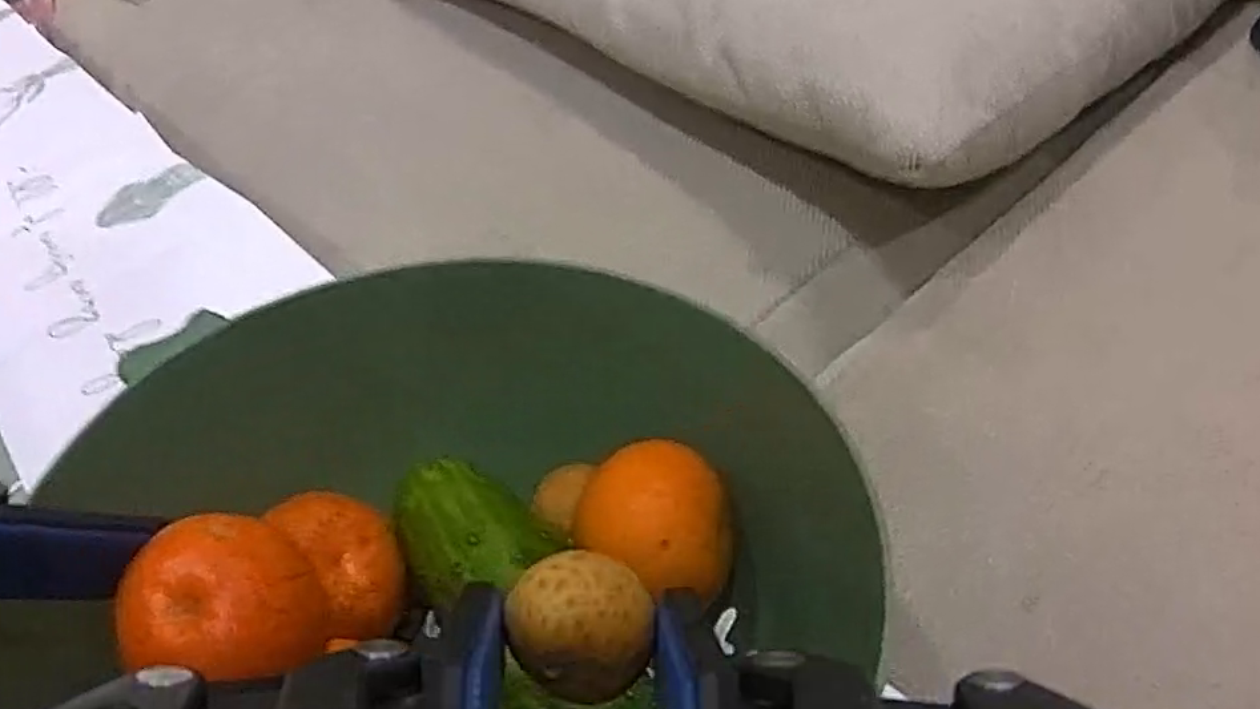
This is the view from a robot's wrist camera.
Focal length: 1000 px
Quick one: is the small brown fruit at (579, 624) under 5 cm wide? Yes
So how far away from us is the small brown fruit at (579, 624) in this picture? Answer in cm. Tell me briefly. The small brown fruit at (579, 624) appears at a camera distance of 13.3 cm.
